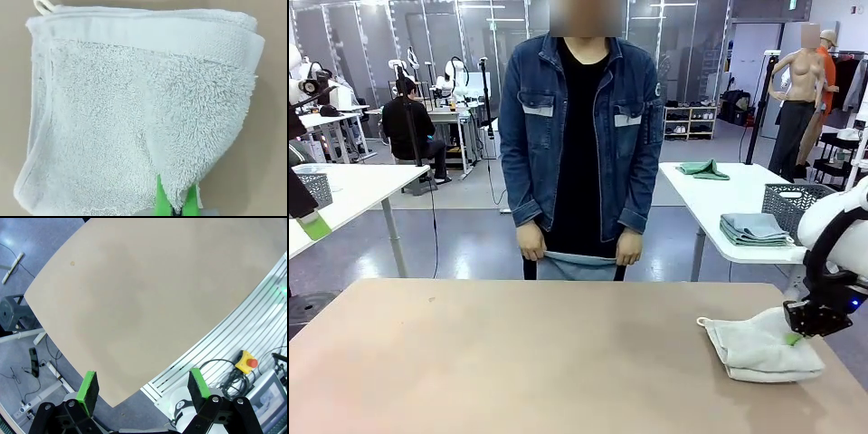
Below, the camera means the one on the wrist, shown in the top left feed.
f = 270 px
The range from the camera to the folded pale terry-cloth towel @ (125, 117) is 17.1 centimeters.
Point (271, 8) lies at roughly 16.2 centimeters from the camera.
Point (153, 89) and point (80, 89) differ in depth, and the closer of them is point (153, 89).
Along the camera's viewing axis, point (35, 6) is 22.0 centimeters out.
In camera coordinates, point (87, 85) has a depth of 18.3 centimeters.
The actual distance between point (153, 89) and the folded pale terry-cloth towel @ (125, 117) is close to 2.8 centimeters.
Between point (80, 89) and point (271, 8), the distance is 14.2 centimeters.
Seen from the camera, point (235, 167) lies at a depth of 19.0 centimeters.
